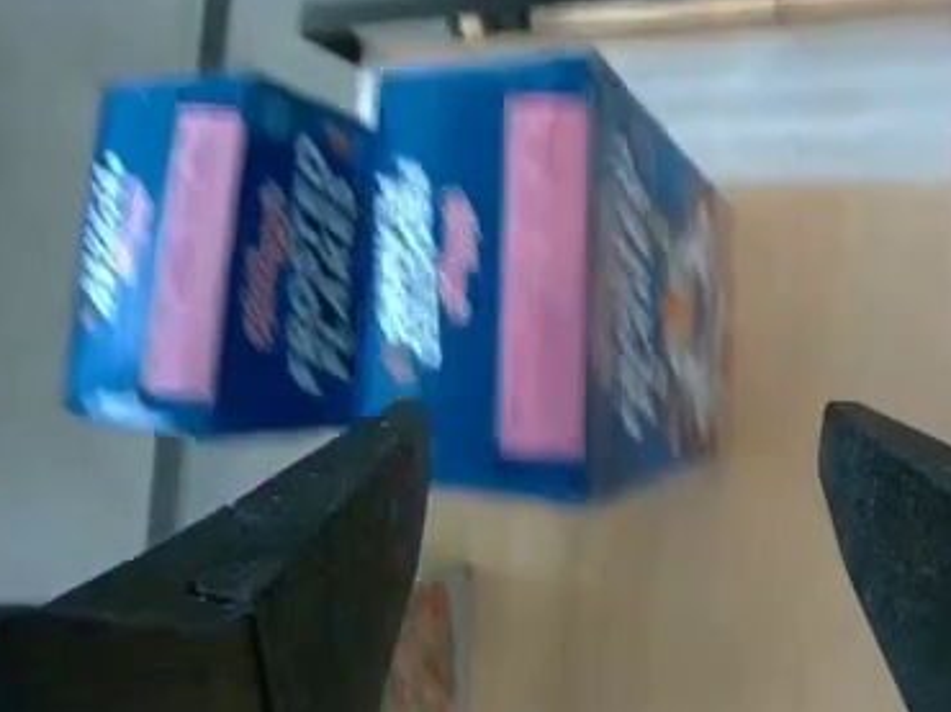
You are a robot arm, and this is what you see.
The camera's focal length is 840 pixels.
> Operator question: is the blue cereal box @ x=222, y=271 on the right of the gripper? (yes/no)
No.
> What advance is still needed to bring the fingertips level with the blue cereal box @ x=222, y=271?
5.1 centimeters.
